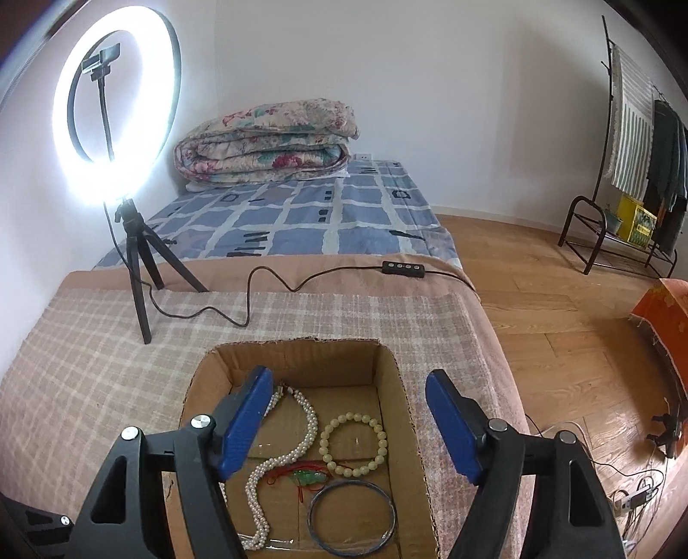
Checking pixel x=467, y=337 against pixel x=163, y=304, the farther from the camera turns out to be pixel x=163, y=304.
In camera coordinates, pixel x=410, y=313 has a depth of 341 mm.
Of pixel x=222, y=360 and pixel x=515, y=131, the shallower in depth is pixel x=222, y=360.
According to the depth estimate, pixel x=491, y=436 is 62 mm from the camera.
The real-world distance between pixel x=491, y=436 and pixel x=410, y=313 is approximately 283 mm.
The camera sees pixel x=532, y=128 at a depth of 1015 mm.
